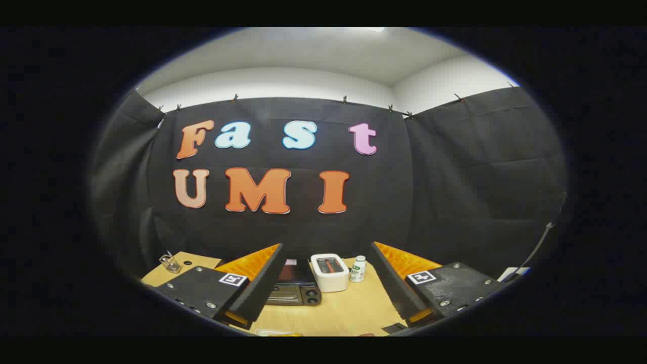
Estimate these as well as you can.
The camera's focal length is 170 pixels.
pixel of the small white bottle: column 358, row 268
nearer item, the spot at column 304, row 224 vs the dark toaster oven: the dark toaster oven
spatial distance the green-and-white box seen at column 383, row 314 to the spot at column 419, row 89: not found
wooden table position in the image: column 348, row 308
3D dist the spot at column 419, row 158 to the spot at column 385, row 177: 35.1 centimetres
